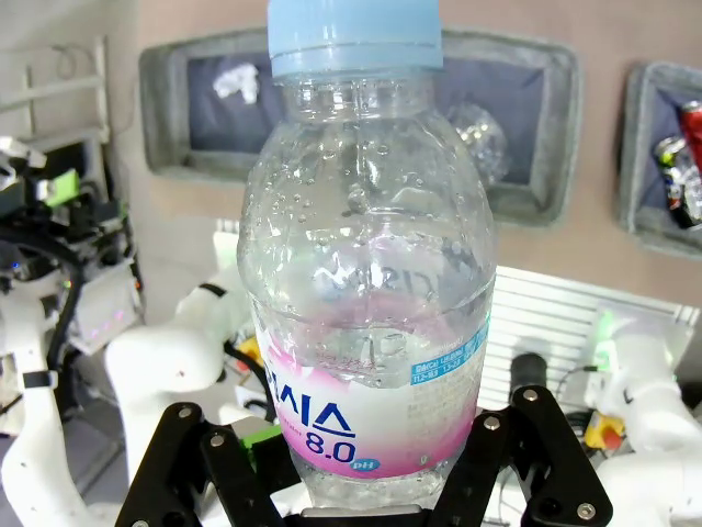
**Question:** Need the camera-distance difference: the surface at <543, 177> minus the surface at <564, 92>.
[A] 0.063 metres
[B] 0.113 metres
**Answer:** [A] 0.063 metres

**Question:** Distance of the surface at <349, 192> from the lens?
[A] 0.127 metres
[B] 0.075 metres
**Answer:** [B] 0.075 metres

**Question:** How far does the camera sit from the surface at <109, 496>?
[A] 3.111 metres
[B] 1.971 metres
**Answer:** [A] 3.111 metres

